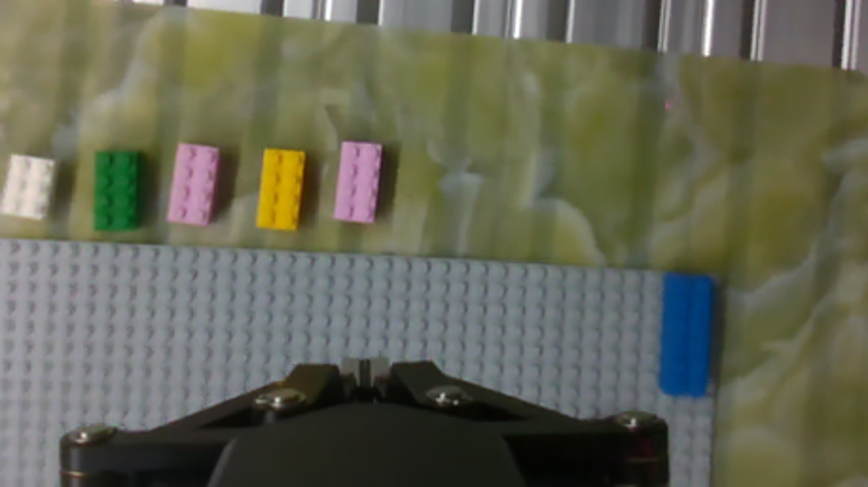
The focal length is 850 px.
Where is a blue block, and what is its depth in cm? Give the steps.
Location: (687, 332)
Edge pixels: (683, 394), (689, 275)
Size in the image = √((689 − 683)² + (394 − 275)²) = 119 px
Physical size ≈ 4.7 cm
Distance = focal length × physical size / size in the image = 850 × 4.7 / 119 = 33.6 cm
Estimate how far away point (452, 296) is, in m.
0.353
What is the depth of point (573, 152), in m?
0.357
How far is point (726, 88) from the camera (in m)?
0.359
